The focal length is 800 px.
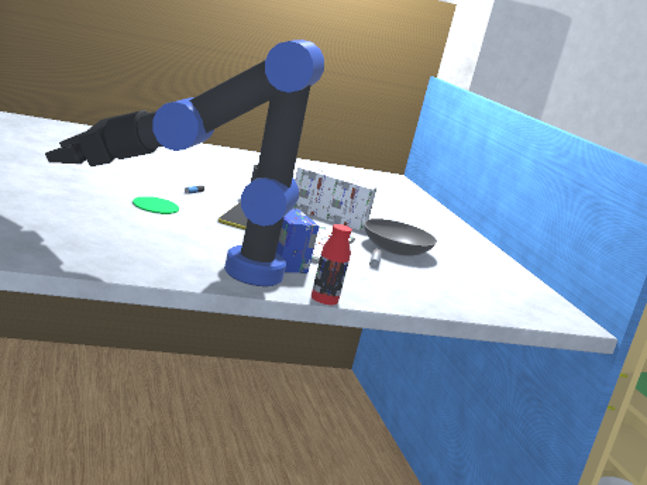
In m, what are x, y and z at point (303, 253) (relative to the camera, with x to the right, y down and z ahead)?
(-0.034, 0.018, 1.370)

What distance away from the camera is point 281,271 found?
1.295 meters

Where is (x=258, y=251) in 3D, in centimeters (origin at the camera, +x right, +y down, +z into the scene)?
(-10.3, 1.5, 127.9)

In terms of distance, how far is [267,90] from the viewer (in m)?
1.203

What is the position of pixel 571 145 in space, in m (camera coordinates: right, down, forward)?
(0.489, -0.192, 1.630)

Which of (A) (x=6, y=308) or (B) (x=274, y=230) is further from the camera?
(A) (x=6, y=308)

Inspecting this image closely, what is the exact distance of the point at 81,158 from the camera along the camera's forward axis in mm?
1278

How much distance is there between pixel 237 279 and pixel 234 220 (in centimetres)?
28.8

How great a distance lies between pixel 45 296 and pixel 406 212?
3.364 ft

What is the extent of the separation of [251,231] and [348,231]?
0.155m

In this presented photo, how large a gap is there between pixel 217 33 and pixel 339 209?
26.19 inches

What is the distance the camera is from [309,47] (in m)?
1.196

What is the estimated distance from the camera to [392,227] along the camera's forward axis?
66.83 inches

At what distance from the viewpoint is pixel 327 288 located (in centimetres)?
126.8

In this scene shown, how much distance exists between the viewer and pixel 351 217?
1709mm

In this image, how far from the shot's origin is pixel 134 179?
5.520ft

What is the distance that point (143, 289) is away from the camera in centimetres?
117.3

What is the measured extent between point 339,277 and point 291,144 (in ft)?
0.722

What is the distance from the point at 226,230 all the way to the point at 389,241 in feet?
1.039
